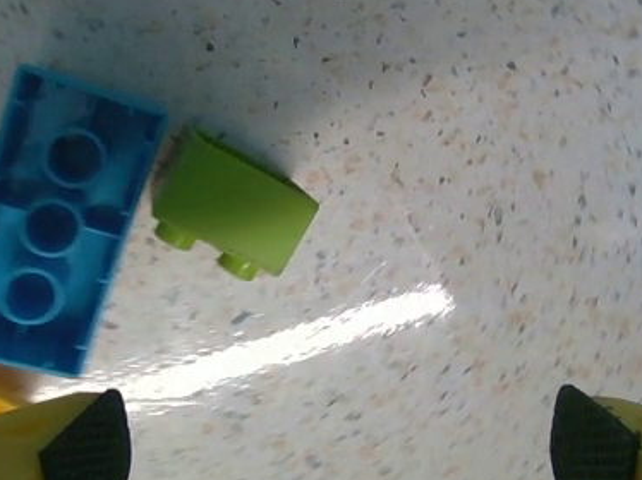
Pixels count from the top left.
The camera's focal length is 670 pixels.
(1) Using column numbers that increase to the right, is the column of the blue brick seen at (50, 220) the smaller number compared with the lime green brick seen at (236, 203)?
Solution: yes
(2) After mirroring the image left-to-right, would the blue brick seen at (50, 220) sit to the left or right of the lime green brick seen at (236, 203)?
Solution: right
